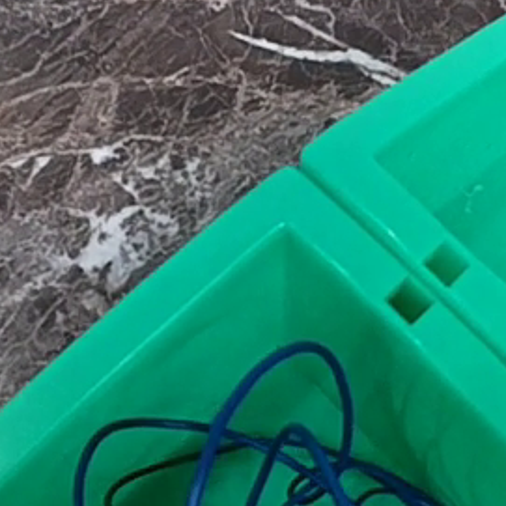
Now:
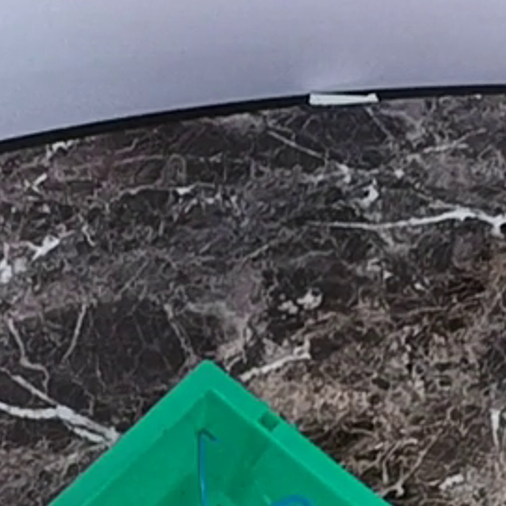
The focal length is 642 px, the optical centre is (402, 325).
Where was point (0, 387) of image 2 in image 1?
[269, 27]
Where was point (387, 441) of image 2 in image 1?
out of view
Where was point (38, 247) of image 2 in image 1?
out of view
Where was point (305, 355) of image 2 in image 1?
out of view
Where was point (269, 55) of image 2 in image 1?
out of view
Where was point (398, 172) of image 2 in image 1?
out of view
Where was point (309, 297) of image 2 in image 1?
out of view
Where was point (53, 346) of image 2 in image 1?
out of view
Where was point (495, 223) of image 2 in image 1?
out of view
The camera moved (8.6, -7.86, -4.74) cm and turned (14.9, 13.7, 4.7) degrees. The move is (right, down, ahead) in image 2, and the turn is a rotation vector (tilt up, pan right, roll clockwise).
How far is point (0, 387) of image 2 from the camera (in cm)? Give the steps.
Match in image 1: (269, 27)
Lens distortion: too large to triangulate
Depth by eye ≈ 27.2 cm
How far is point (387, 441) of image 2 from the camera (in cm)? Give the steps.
Match in image 1: out of view, so can't triangulate
Depth by eye ≈ 33.6 cm
